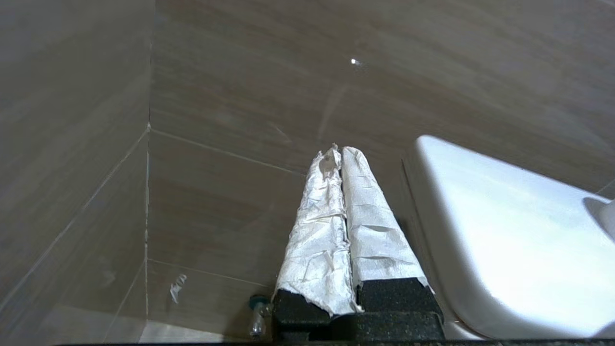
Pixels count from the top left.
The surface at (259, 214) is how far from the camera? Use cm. 51.1 centimeters.
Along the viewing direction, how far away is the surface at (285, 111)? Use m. 0.393 meters.
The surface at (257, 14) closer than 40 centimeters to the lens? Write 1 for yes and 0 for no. 1
